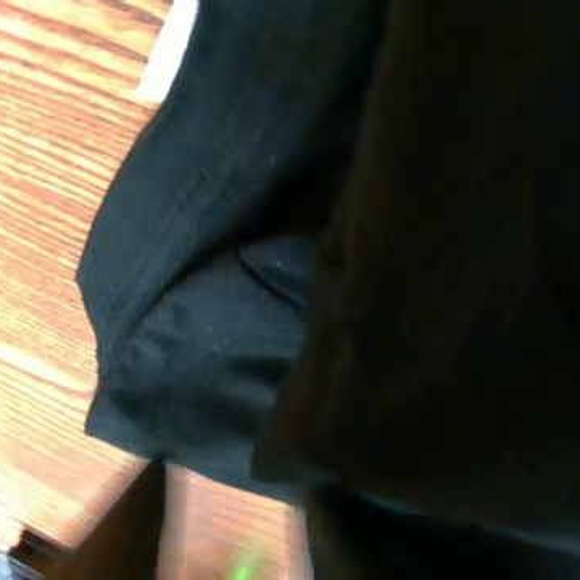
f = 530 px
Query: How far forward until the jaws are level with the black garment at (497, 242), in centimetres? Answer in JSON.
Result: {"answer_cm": 3.7}
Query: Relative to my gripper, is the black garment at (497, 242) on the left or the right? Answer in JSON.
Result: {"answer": "right"}
